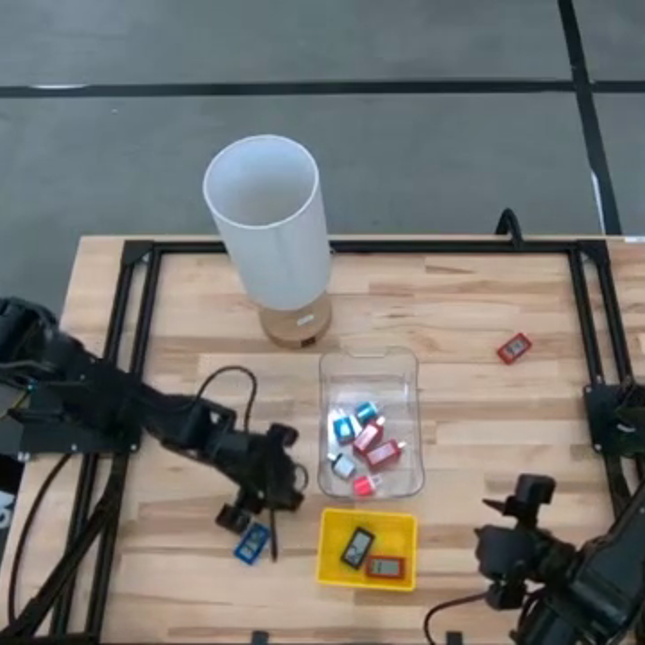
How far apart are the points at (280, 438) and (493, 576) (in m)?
0.376
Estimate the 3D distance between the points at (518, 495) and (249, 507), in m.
0.392
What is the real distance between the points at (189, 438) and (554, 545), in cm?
48.3
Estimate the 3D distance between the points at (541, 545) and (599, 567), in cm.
11.2
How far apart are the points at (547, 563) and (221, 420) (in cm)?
45.4
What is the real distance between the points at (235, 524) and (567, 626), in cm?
46.2
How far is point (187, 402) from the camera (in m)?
0.765
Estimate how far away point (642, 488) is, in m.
0.612
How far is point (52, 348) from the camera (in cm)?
66.9
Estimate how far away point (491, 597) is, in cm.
73.7
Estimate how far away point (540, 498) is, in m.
0.734
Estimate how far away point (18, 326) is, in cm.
68.6
